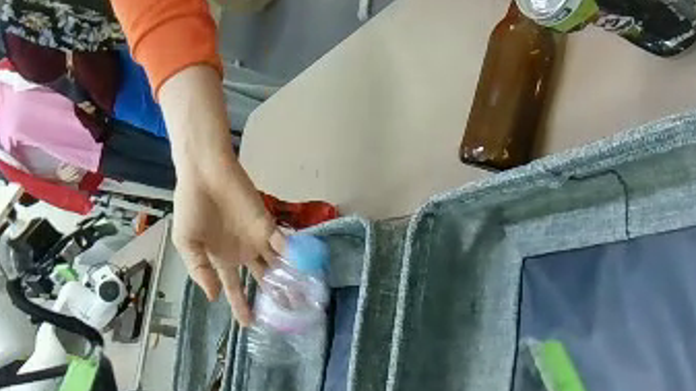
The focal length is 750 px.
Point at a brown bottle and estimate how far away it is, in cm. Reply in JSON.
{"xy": [515, 79], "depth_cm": 55.8}
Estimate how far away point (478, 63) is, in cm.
68.4
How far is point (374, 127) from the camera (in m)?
0.86
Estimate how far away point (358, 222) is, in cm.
60.6
